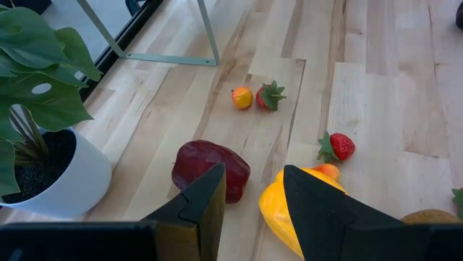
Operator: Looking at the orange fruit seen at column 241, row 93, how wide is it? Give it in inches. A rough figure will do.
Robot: 1 inch
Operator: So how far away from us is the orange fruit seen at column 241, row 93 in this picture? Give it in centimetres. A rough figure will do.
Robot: 33 centimetres
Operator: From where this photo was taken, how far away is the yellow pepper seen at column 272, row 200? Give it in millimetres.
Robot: 209 millimetres
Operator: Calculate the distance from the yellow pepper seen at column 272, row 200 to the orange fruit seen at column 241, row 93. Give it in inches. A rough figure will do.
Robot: 6 inches
